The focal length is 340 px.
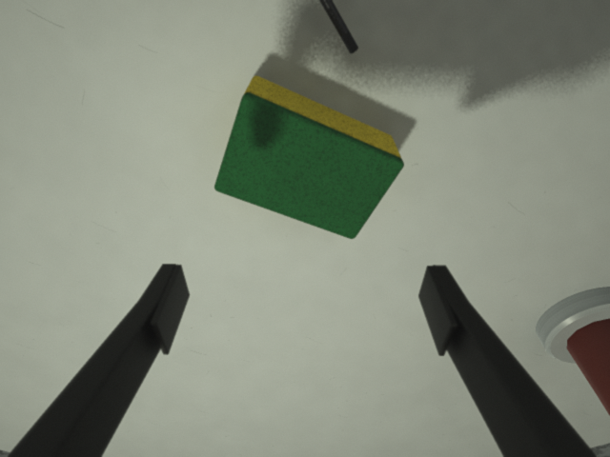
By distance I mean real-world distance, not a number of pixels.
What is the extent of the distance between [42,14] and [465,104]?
23.7cm

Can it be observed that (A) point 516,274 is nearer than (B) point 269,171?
No

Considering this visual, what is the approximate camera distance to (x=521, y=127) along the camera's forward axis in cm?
21.2

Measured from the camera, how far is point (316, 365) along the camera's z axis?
1.249 feet

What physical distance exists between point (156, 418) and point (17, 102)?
16.81 inches

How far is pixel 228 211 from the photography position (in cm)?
25.6

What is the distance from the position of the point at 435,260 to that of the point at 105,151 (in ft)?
0.840

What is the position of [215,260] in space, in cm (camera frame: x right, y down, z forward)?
(-7.4, 2.7, 28.6)

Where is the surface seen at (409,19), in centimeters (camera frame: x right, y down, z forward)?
(5.4, -10.8, 17.8)

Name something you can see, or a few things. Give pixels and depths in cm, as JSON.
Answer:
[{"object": "sponge", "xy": [306, 160], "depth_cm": 18.7}]

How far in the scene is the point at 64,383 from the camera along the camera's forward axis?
1.367 feet

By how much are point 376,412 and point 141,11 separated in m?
0.477

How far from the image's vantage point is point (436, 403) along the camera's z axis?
42.8 centimetres

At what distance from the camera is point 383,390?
16.23 inches

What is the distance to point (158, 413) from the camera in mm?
462

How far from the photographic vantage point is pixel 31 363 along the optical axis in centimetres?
39.0

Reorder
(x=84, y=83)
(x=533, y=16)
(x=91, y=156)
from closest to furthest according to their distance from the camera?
(x=533, y=16) < (x=84, y=83) < (x=91, y=156)

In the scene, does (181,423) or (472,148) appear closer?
(472,148)
